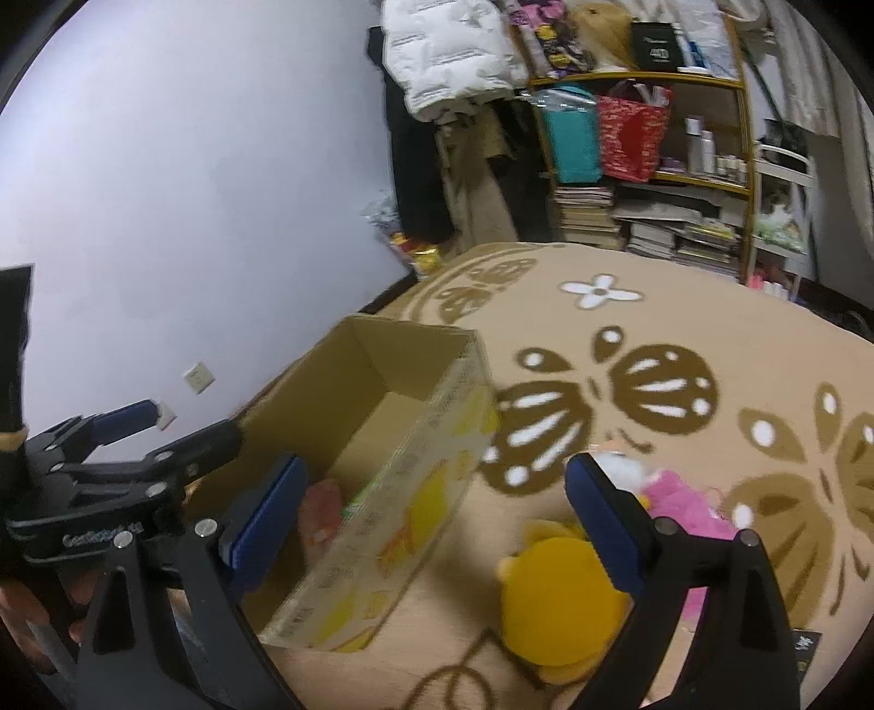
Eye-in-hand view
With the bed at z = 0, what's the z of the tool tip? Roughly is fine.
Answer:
about 150 millimeters
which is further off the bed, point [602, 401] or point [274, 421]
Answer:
point [274, 421]
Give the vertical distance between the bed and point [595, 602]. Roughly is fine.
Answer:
about 37 millimeters
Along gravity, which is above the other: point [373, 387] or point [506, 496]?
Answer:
point [373, 387]
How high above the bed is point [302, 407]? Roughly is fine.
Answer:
about 83 millimeters
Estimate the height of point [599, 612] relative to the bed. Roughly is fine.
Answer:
about 36 millimeters
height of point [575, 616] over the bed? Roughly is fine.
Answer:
about 41 millimeters
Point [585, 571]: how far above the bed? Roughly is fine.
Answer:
about 39 millimeters
